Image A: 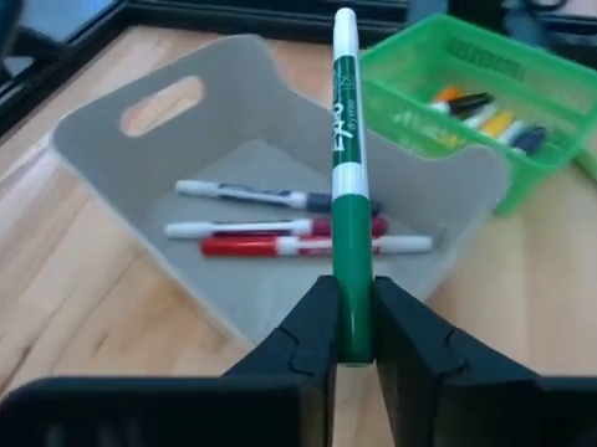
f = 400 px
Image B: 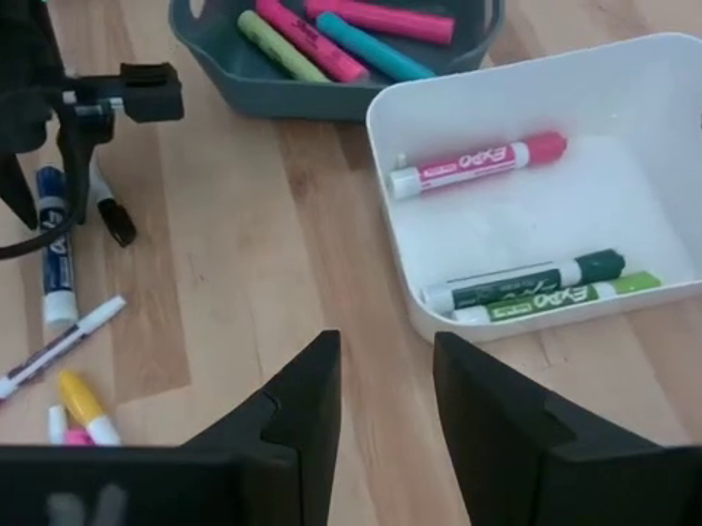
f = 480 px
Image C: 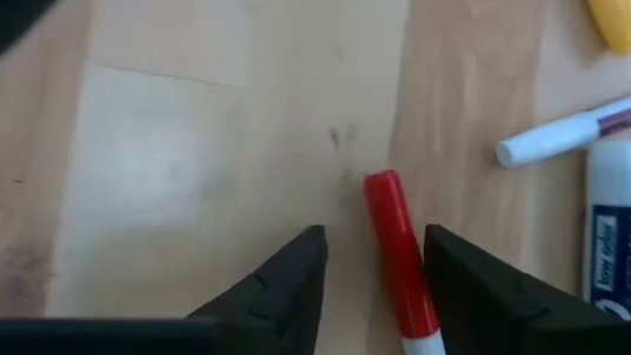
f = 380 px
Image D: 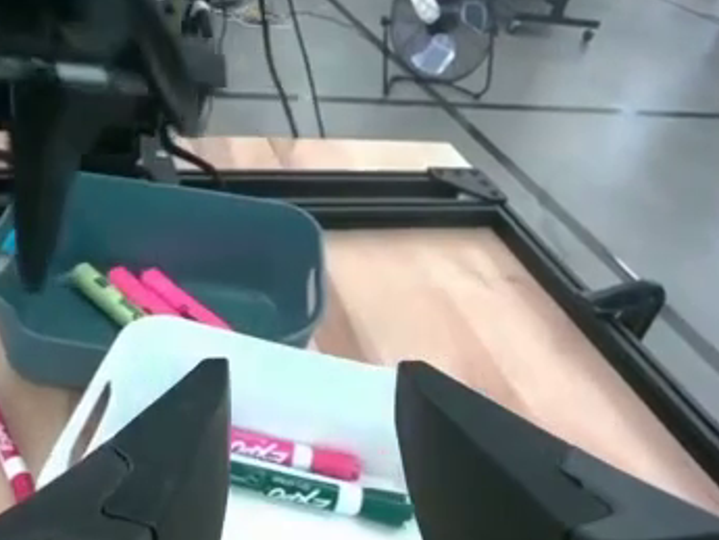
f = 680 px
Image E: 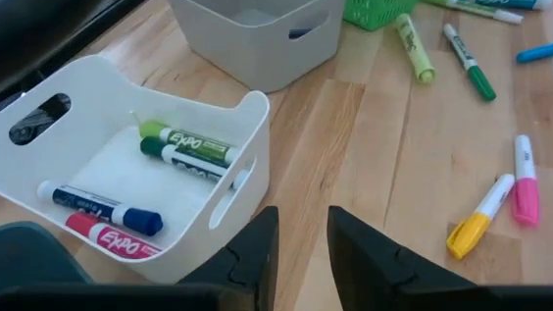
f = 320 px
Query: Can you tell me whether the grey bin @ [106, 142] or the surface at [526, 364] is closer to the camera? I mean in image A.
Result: surface at [526, 364]
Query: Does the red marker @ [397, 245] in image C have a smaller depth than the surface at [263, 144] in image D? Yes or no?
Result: yes
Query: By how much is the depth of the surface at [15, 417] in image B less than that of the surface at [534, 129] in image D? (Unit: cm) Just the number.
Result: 315.4
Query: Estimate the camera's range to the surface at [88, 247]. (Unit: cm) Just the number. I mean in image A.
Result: 26.4
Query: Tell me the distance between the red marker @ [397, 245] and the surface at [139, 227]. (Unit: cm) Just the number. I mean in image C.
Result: 7.0
